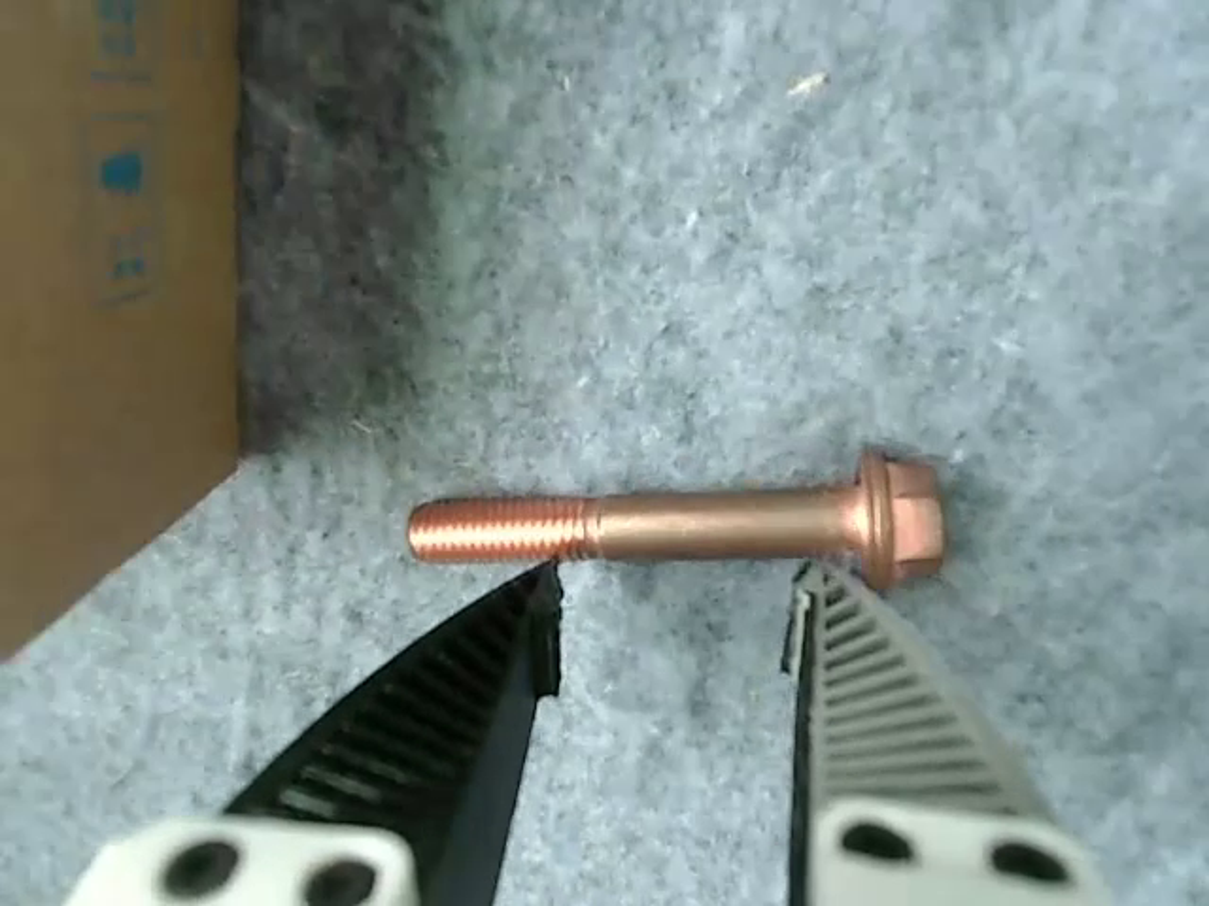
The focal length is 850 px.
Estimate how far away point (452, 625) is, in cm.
11.2
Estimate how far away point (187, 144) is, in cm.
10.1
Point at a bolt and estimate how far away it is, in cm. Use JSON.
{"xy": [671, 523], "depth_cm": 12.1}
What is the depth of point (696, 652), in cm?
13.5
